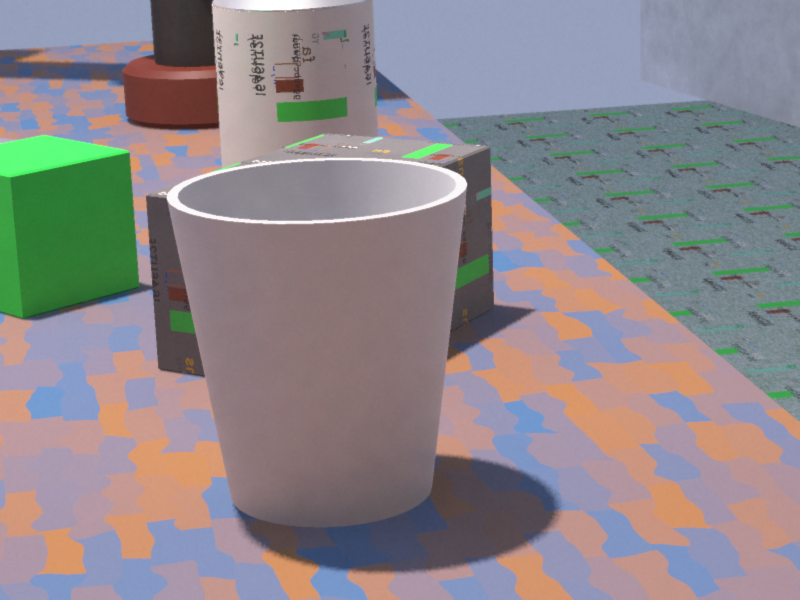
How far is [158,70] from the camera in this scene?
1.185m

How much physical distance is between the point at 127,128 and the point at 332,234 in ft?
2.230

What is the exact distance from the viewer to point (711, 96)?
217.54 inches

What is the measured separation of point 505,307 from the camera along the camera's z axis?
0.792m

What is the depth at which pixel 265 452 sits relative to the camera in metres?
0.571

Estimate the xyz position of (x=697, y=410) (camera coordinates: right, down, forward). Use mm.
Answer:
(99, 37, 663)

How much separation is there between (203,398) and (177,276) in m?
0.048

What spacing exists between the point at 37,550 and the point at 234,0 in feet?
1.270

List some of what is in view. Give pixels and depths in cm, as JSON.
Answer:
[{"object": "cube", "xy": [64, 225], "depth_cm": 80.6}]

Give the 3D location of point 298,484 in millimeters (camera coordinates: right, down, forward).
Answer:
(-29, 53, 571)

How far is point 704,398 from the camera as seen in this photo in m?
0.675

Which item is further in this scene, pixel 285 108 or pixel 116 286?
pixel 285 108

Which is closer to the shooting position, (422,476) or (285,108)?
(422,476)

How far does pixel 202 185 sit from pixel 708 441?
0.180 m

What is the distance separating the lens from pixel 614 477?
1.989 feet

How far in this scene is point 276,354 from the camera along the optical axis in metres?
0.556

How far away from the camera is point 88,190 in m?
0.812
